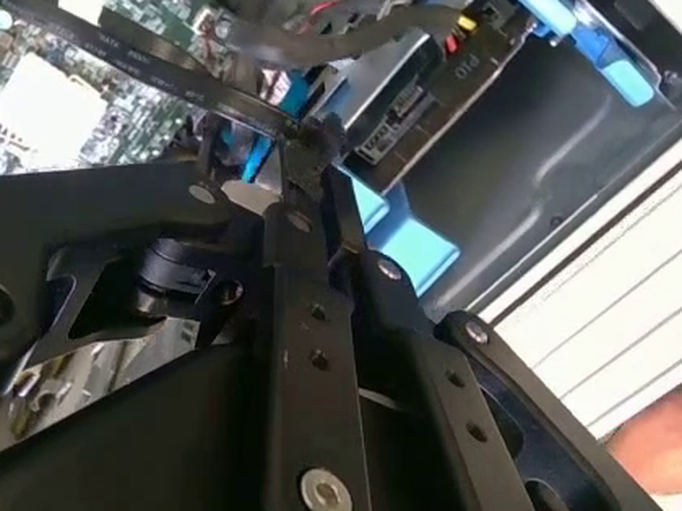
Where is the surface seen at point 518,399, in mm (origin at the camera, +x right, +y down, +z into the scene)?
(28, 23, 107)

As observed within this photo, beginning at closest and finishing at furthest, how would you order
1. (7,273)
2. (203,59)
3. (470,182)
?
(7,273), (470,182), (203,59)

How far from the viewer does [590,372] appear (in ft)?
1.524

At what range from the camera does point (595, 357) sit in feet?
1.499

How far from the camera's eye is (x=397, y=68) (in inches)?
7.16

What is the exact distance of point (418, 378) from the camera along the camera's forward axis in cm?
9.2

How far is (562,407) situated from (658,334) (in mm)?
383

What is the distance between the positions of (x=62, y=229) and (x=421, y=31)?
0.417 ft

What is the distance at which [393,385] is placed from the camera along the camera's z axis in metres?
0.098

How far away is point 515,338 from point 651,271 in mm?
93

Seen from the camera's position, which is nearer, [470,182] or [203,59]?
[470,182]

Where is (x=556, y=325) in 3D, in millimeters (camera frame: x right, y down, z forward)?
(140, 45, 438)

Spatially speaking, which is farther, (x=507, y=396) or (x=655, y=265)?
(x=655, y=265)

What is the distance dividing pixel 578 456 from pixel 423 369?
0.091 ft

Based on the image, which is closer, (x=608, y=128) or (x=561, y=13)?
(x=561, y=13)

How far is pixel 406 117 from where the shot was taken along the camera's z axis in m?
0.185

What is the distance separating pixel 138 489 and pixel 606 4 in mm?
164

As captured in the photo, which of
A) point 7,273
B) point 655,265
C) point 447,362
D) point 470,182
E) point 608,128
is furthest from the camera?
point 655,265

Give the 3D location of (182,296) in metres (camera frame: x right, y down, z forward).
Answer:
(-0.026, 0.007, 0.106)

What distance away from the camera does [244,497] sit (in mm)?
67

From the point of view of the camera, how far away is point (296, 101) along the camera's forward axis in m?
0.238

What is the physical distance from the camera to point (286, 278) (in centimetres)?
9.5

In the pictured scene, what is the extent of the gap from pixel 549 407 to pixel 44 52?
0.909ft
